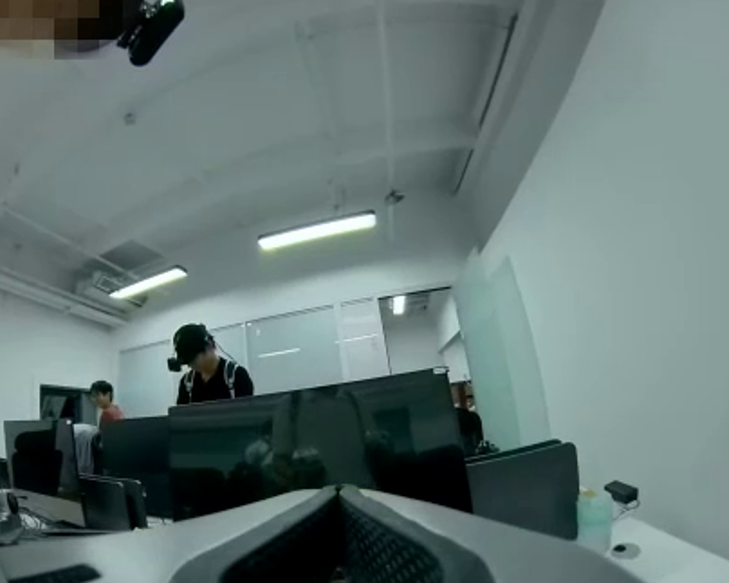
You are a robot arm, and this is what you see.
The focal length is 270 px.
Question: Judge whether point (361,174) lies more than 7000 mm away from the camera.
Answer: no

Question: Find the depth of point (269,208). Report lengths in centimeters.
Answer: Its depth is about 331.1 cm.

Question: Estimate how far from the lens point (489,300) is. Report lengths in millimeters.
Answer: The depth is 2435 mm.

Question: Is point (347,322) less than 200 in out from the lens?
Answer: yes

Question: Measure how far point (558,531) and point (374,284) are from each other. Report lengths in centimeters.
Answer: Around 293.2 cm, point to point.

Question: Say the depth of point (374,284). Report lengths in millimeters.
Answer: 3238 mm from the camera.

